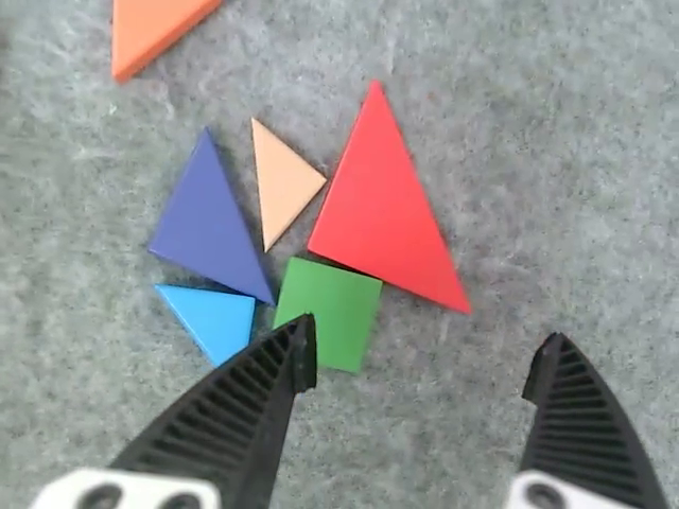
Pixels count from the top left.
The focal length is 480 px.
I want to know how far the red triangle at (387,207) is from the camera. It's 178 millimeters away.
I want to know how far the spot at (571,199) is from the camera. It's 203 millimeters away.
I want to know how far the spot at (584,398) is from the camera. It's 95 millimeters away.
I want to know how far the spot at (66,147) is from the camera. It's 163 millimeters away.
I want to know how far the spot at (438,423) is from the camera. It's 189 millimeters away.
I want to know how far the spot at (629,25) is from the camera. It's 211 millimeters away.
